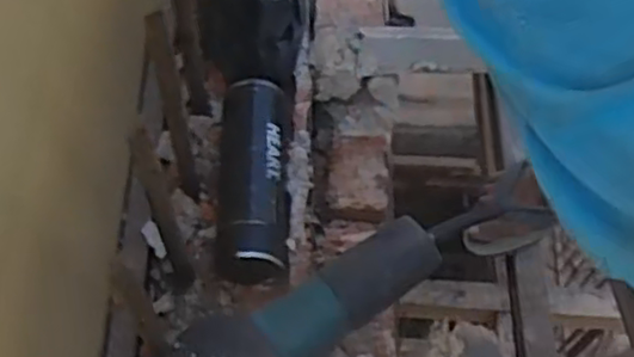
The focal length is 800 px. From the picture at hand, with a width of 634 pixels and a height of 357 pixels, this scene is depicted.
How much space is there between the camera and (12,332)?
93.9cm

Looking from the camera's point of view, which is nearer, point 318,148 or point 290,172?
point 290,172

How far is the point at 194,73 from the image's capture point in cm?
97.3

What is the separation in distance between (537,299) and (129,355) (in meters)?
0.567

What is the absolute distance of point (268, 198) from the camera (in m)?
0.816

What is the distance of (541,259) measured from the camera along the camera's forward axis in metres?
1.124

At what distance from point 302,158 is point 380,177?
0.096m

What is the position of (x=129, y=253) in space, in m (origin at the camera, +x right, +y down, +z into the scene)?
(-0.210, 0.084, 0.879)

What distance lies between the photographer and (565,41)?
250 mm

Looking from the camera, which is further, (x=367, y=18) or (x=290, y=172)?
(x=367, y=18)

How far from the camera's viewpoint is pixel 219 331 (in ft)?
2.305

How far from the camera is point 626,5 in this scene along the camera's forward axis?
9.64 inches

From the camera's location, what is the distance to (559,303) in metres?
1.083

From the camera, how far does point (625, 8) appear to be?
24.5cm

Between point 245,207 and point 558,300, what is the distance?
50.1 cm

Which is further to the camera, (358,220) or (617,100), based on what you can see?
(358,220)

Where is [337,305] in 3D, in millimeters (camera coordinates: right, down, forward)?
(18, 112, 708)

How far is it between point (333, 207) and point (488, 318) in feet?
1.952

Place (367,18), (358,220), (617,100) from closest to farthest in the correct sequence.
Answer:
(617,100) < (358,220) < (367,18)

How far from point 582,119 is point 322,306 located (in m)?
0.481

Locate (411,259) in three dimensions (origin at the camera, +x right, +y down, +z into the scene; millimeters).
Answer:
(84, 73, 727)

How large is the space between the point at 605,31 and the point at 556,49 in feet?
0.048

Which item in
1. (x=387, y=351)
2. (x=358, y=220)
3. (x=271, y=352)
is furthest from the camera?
(x=358, y=220)
